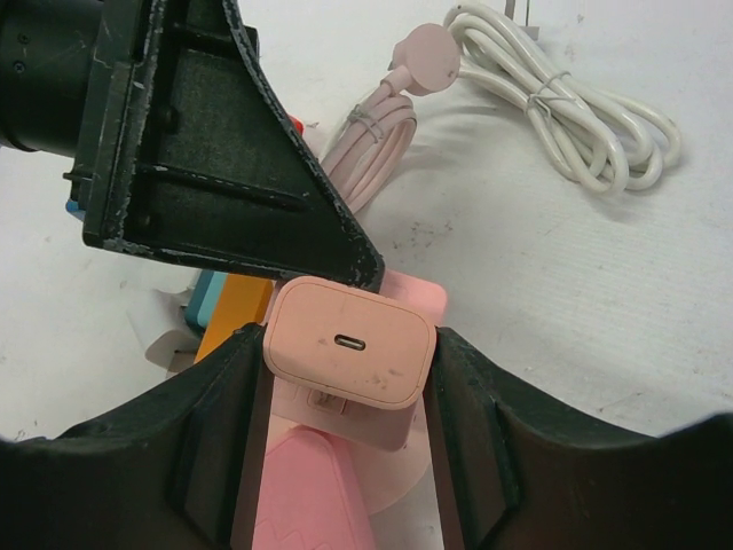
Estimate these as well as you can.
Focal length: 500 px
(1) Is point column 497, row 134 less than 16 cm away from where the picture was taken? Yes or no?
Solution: no
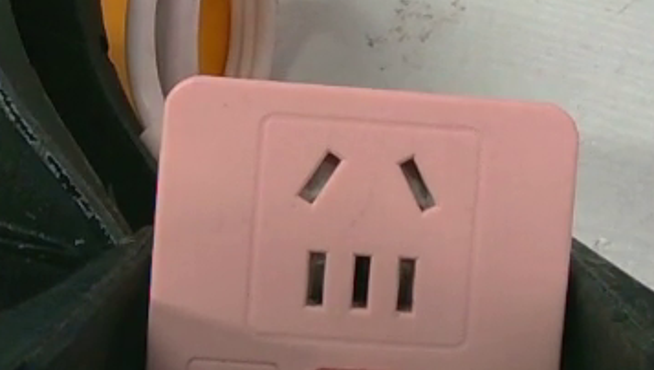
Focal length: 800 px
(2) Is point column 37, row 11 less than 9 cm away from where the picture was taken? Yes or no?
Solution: no
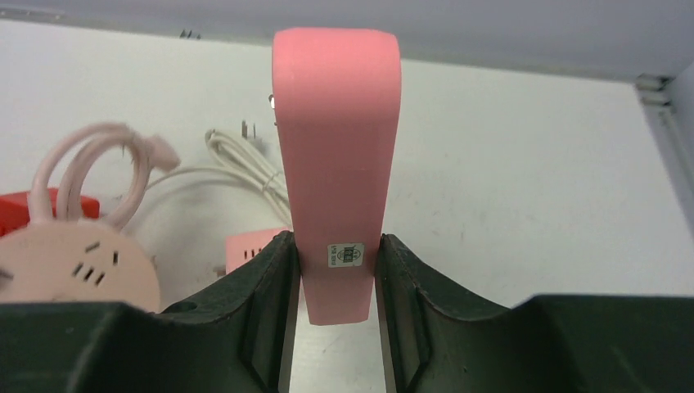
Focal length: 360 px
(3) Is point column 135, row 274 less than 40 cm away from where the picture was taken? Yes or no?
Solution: yes
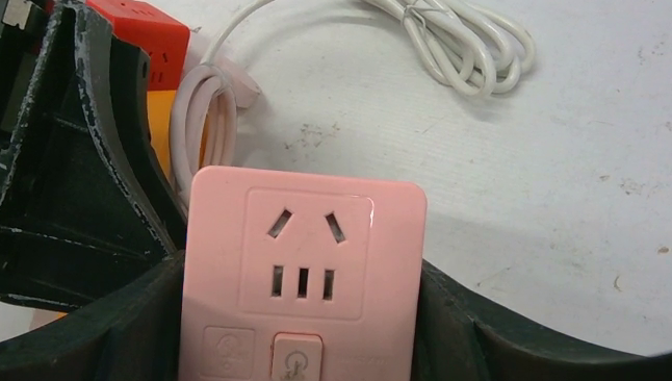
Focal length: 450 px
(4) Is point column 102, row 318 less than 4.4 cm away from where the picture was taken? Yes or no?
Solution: no
